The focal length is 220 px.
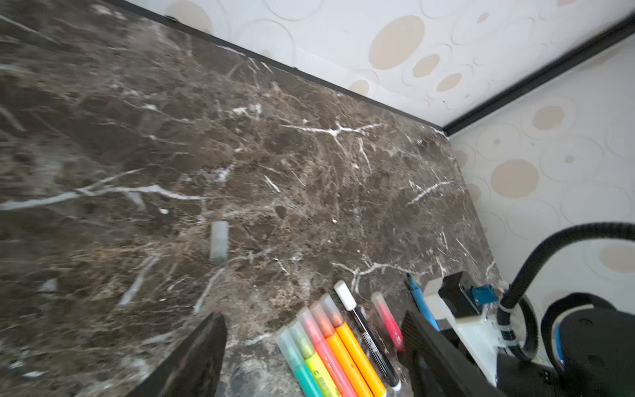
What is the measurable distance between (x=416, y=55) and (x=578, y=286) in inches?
25.28

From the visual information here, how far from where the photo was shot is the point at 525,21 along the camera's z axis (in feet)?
1.42

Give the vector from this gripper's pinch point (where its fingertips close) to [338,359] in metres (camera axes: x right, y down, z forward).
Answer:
(0.027, 0.121, 0.158)

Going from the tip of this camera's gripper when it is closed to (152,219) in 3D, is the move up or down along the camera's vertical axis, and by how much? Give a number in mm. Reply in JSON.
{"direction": "up", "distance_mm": 33}

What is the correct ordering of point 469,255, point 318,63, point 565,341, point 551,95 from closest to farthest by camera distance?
1. point 565,341
2. point 318,63
3. point 469,255
4. point 551,95

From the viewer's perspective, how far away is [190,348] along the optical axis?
0.237 ft

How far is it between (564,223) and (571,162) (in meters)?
0.14

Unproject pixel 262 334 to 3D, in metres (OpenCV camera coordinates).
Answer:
(-0.053, 0.128, 0.224)

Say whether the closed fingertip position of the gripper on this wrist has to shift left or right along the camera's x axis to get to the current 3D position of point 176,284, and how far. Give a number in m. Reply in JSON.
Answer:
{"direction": "left", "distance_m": 0.122}

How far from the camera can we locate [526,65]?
1.808 feet

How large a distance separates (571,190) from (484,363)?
1.940ft

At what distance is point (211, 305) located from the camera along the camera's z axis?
0.677ft

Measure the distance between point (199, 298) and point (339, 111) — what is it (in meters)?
0.35

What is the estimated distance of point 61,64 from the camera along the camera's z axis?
0.652 feet

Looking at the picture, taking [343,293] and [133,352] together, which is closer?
[133,352]

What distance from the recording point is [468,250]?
0.53m

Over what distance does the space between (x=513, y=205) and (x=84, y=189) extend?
879mm

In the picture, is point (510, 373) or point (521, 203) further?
point (521, 203)

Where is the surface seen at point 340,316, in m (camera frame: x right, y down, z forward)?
(0.031, 0.133, 0.268)

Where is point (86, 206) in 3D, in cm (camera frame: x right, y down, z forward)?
(-18.4, 0.6, 17.9)

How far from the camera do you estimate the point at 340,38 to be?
0.39 m

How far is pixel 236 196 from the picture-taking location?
0.829 ft

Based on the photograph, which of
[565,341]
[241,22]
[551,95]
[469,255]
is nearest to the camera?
[565,341]

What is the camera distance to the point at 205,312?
0.662ft

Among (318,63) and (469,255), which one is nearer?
(318,63)

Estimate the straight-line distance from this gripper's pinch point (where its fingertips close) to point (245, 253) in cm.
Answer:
16.1

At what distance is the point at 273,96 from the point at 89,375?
0.33 metres
